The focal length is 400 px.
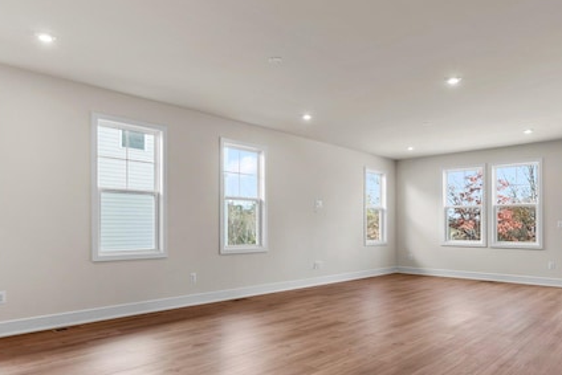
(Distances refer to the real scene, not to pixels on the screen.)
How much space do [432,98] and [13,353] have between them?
5293mm

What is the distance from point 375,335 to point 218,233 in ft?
9.34

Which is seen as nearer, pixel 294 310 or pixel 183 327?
pixel 183 327

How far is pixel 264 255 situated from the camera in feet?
21.6

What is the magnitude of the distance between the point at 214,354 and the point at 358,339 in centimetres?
143

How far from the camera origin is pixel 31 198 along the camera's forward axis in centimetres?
428

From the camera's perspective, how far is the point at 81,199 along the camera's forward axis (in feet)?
15.3

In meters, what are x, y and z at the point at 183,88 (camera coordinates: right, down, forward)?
(-1.16, -1.18, 4.89)

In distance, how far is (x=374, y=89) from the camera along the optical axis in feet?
16.0

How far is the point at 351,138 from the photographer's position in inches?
296

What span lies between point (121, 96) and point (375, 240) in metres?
6.20

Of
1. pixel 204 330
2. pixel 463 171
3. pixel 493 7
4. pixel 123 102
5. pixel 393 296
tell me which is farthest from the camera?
pixel 463 171

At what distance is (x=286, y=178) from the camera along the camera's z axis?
23.3 ft

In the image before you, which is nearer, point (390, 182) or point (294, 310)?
point (294, 310)

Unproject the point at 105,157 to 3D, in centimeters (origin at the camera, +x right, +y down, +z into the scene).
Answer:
(-215, -36, 495)

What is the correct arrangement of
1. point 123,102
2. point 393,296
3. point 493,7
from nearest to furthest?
1. point 493,7
2. point 123,102
3. point 393,296

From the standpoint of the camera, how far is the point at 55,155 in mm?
4488

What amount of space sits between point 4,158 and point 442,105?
17.1 feet

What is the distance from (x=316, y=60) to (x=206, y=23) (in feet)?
3.91

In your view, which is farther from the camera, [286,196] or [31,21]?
[286,196]

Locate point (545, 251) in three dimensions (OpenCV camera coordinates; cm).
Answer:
(497, 120, 739)

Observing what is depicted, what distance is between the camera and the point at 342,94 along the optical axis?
5081mm

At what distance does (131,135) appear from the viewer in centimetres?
523
